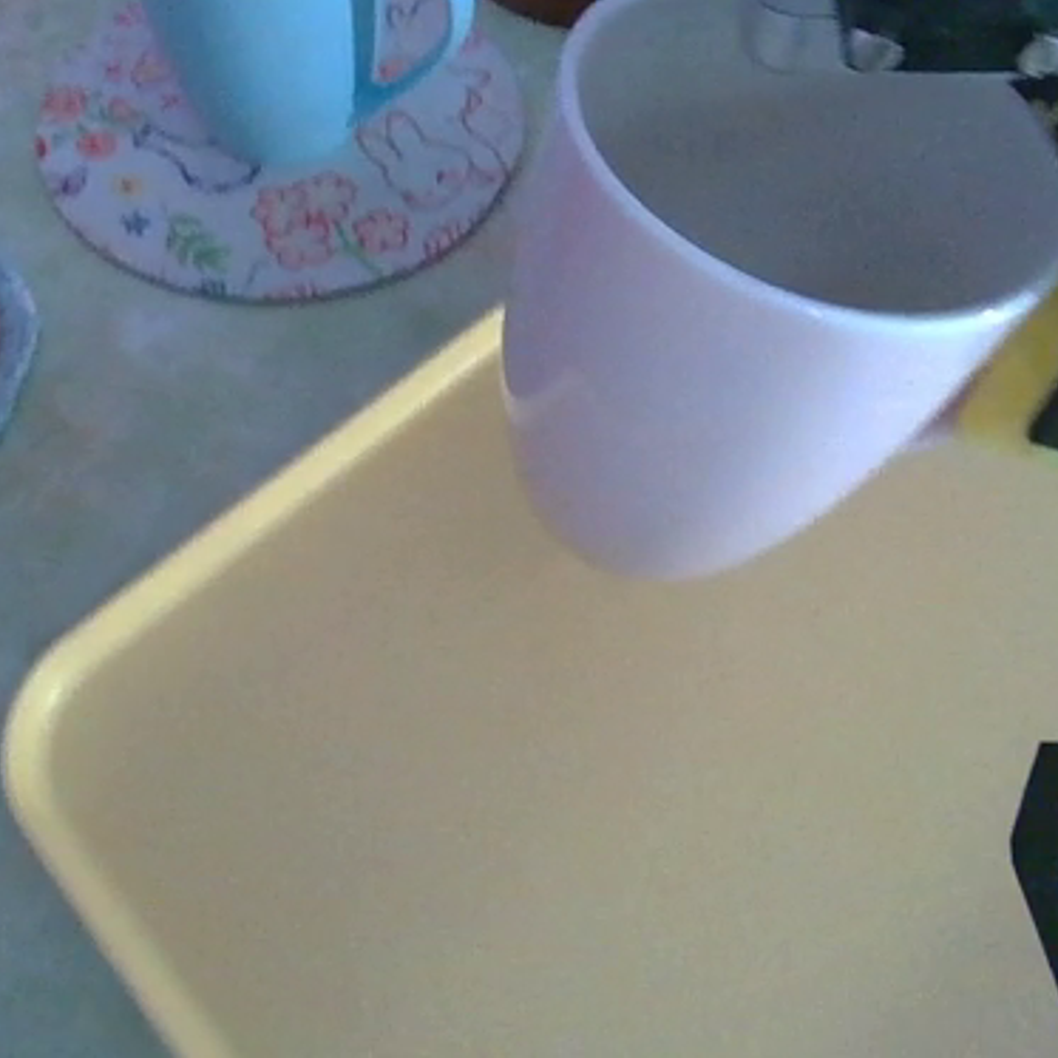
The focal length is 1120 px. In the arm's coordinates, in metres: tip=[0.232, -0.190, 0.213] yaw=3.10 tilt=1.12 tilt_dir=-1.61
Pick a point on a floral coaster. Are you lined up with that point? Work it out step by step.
Floral coaster: at (211, 222)
Going straight down, the gripper lands at: (482, 991)
Error right in the picture ≈ -0.095 m
Error up in the picture ≈ 0.233 m
Picture right, in the arm's axes = (cos(yaw), sin(yaw)) = (cos(3.10), sin(3.10)) = (-0.999, 0.042)
Picture up, in the arm's axes = (-sin(yaw), cos(yaw)) = (-0.042, -0.999)
Move = error right × picture right + error up × picture up = -0.095 × (-0.999, 0.042) + 0.233 × (-0.042, -0.999) = (0.085, -0.237) m
Target = tip + move = (0.232, -0.190) + (0.085, -0.237) = (0.317, -0.427) m
Distance to move = √(0.085² + (-0.237)²) = 0.252 m
Lined up (within 0.02 m)? 0.252 ≥ 0.02, so no
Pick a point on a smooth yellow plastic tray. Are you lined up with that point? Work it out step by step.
Smooth yellow plastic tray: at (381, 781)
Going straight down, the gripper lands at: (482, 991)
Error right in the picture ≈ -0.026 m
Error up in the picture ≈ 0.047 m
Picture right, in the arm's axes = (cos(yaw), sin(yaw)) = (cos(3.10), sin(3.10)) = (-0.999, 0.042)
Picture up, in the arm's axes = (-sin(yaw), cos(yaw)) = (-0.042, -0.999)
Move = error right × picture right + error up × picture up = -0.026 × (-0.999, 0.042) + 0.047 × (-0.042, -0.999) = (0.024, -0.048) m
Target = tip + move = (0.232, -0.190) + (0.024, -0.048) = (0.256, -0.238) m
Distance to move = √(0.024² + (-0.048)²) = 0.054 m
Lined up (within 0.02 m)? 0.054 ≥ 0.02, so no
